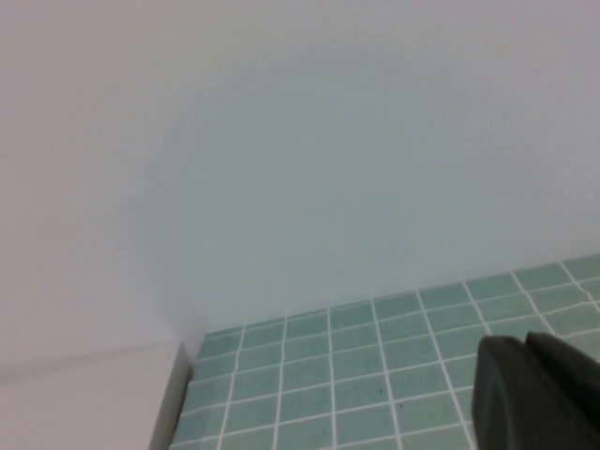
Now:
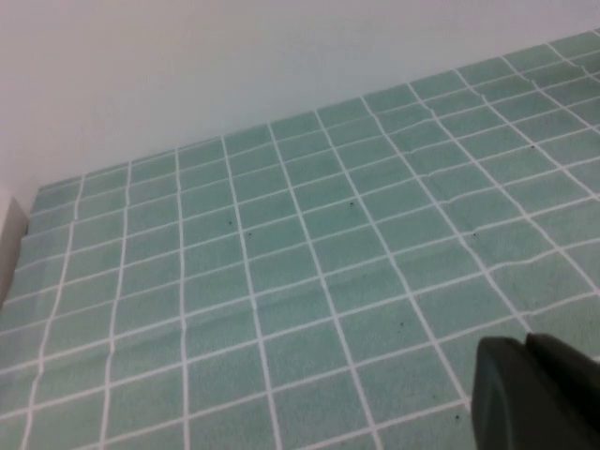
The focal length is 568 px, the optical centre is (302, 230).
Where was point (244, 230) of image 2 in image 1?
[394, 398]
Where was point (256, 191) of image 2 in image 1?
[405, 359]
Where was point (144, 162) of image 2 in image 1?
[299, 319]
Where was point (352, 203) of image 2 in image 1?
hidden
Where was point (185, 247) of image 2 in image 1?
[336, 409]
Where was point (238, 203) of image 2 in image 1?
[388, 370]
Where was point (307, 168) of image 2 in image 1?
[457, 339]
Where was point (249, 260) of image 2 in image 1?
[400, 432]
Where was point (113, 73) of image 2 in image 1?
[282, 241]
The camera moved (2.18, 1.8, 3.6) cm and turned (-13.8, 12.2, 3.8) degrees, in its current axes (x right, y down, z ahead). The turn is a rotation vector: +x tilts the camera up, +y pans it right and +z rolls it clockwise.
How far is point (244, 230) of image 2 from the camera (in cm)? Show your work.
Same point in image 1: (394, 398)
Lens distortion: small
Corrected for the turn = (394, 398) rotated by (13.8, -12.2, -3.8) degrees = (276, 253)
Parallax in x = 276 - 244 = 32 px
Pixels from centre = 276 - 302 = -26 px
Depth = (focal length * move right - pixels from centre * move ahead) / parallax = (568 * 2.18 - (-26) * 3.6) / 32 = (1238.24 - (-93.6)) / 32 = 1331.84 / 32 = 41.6 cm
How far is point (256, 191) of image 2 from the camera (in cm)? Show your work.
Same point in image 1: (405, 359)
Lens distortion: small
Corrected for the turn = (405, 359) rotated by (13.8, -12.2, -3.8) degrees = (285, 216)
Parallax in x = 285 - 256 = 29 px
Pixels from centre = 285 - 302 = -17 px
Depth = (focal length * move right - pixels from centre * move ahead) / parallax = (568 * 2.18 - (-17) * 3.6) / 29 = (1238.24 - (-61.2)) / 29 = 1299.44 / 29 = 44.8 cm
